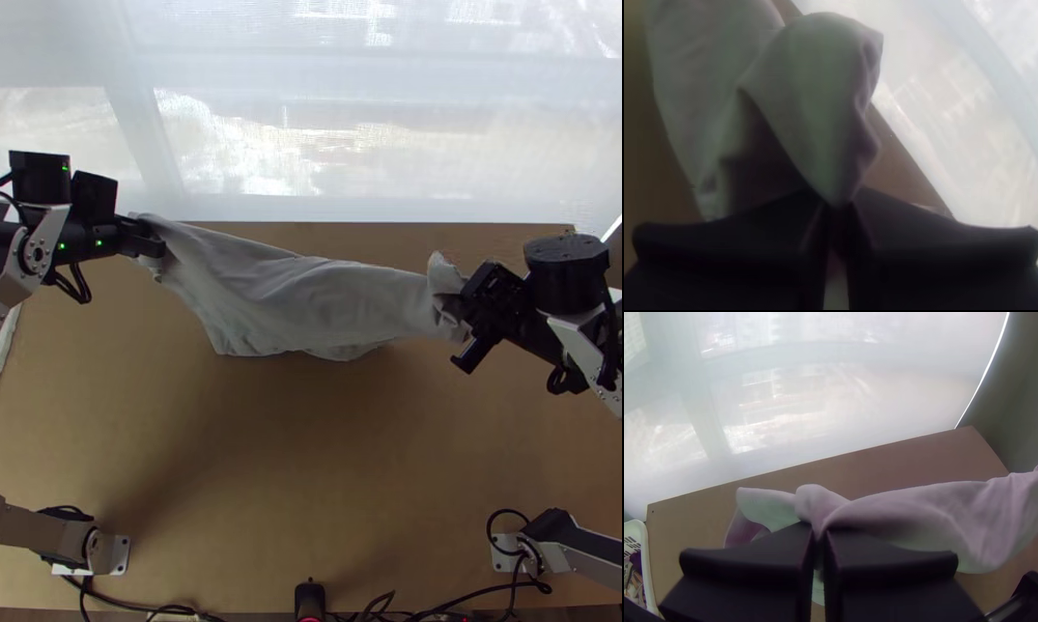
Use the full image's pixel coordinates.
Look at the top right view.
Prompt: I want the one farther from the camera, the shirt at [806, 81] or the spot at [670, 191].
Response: the spot at [670, 191]

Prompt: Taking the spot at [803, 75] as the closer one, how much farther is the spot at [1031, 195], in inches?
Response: 20.7 inches

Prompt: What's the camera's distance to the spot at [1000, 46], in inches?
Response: 20.4 inches

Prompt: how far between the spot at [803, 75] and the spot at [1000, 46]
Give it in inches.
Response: 24.3 inches

